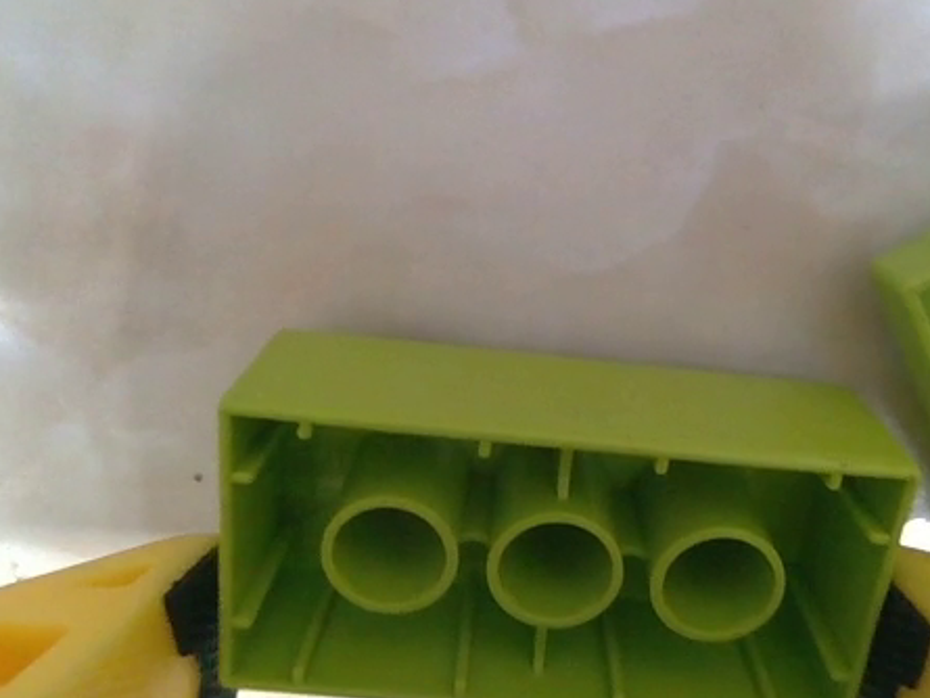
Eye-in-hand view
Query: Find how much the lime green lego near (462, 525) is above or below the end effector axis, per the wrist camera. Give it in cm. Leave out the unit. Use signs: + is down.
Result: -1.4
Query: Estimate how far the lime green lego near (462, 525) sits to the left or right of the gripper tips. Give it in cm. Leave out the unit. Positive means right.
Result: -0.8
